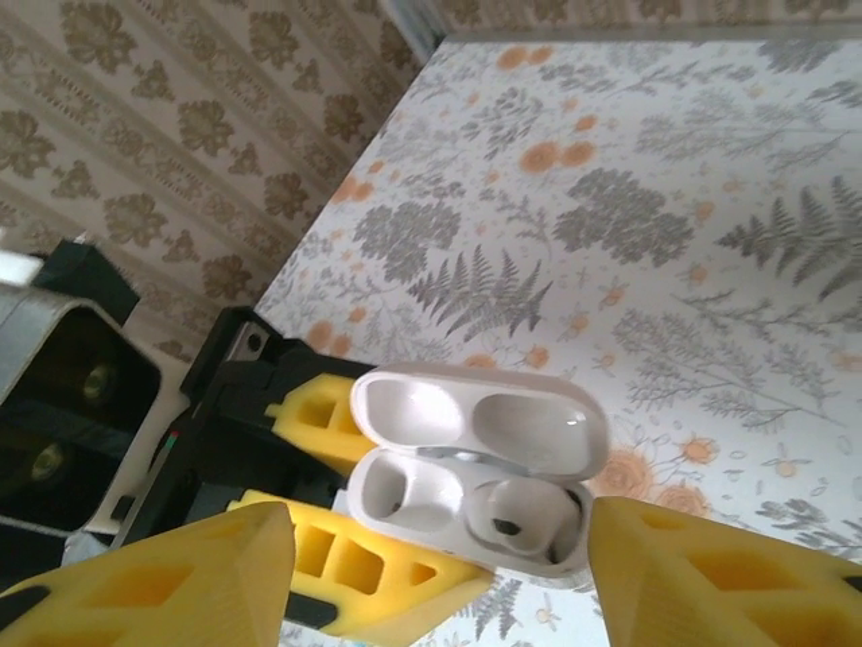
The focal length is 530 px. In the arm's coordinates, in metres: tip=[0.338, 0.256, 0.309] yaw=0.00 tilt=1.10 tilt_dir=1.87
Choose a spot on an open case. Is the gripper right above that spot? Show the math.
Open case: pixel (473, 425)
Where the gripper would land: (497, 544)
Error right in the picture ≈ 0.001 m
Error up in the picture ≈ 0.023 m
Picture right, in the arm's axes = (cos(yaw), sin(yaw)) = (cos(0.00), sin(0.00)) = (1.000, 0.000)
Picture up, in the arm's axes = (-sin(yaw), cos(yaw)) = (0.000, 1.000)
Move = error right · picture right + error up · picture up = 0.001 · (1.000, 0.000) + 0.023 · (0.000, 1.000) = (0.001, 0.023) m
Goal = tip + move = (0.338, 0.256) + (0.001, 0.023) = (0.339, 0.279) m
Distance to move = √(0.001² + 0.023²) = 0.023 m
Lined up (within 0.02 m)? 0.023 ≥ 0.02, so no
